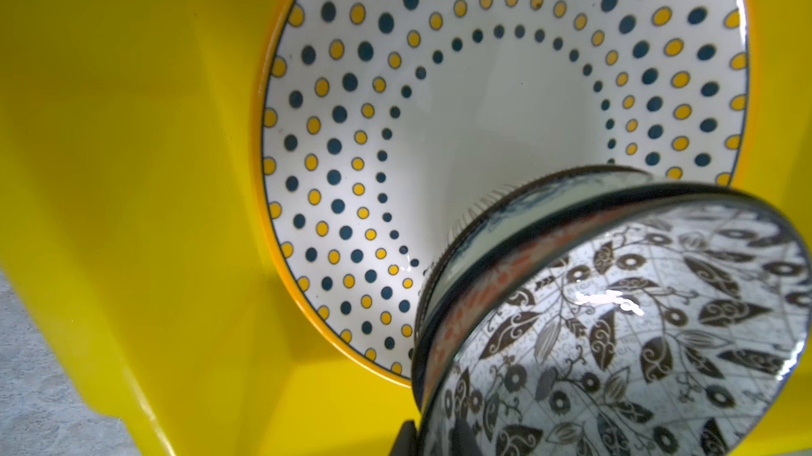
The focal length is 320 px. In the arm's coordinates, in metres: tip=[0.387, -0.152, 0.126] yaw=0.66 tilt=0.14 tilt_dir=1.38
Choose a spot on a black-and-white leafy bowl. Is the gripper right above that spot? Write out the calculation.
Black-and-white leafy bowl: pixel (625, 354)
Spot straight below the gripper: (430, 438)
Error right in the image ≈ 0.084 m
Error up in the image ≈ -0.003 m
Image right, in the arm's axes = (cos(yaw), sin(yaw)) = (cos(0.66), sin(0.66)) = (0.790, 0.613)
Image up, in the arm's axes = (-sin(yaw), cos(yaw)) = (-0.613, 0.790)
Move = error right · image right + error up · image up = 0.084 · (0.790, 0.613) + (-0.003) · (-0.613, 0.790) = (0.068, 0.049) m
Goal = tip + move = (0.387, -0.152) + (0.068, 0.049) = (0.455, -0.103) m
Distance to move = √(0.068² + 0.049²) = 0.084 m
Lined up (within 0.02 m)? 0.084 ≥ 0.02, so no
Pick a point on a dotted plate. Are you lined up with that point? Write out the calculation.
Dotted plate: pixel (476, 108)
Spot straight below the gripper: (430, 438)
Error right in the image ≈ 0.030 m
Error up in the image ≈ 0.086 m
Image right, in the arm's axes = (cos(yaw), sin(yaw)) = (cos(0.66), sin(0.66)) = (0.790, 0.613)
Image up, in the arm's axes = (-sin(yaw), cos(yaw)) = (-0.613, 0.790)
Move = error right · image right + error up · image up = 0.030 · (0.790, 0.613) + 0.086 · (-0.613, 0.790) = (-0.029, 0.086) m
Goal = tip + move = (0.387, -0.152) + (-0.029, 0.086) = (0.358, -0.066) m
Distance to move = √((-0.029)² + 0.086²) = 0.091 m
Lined up (within 0.02 m)? 0.091 ≥ 0.02, so no
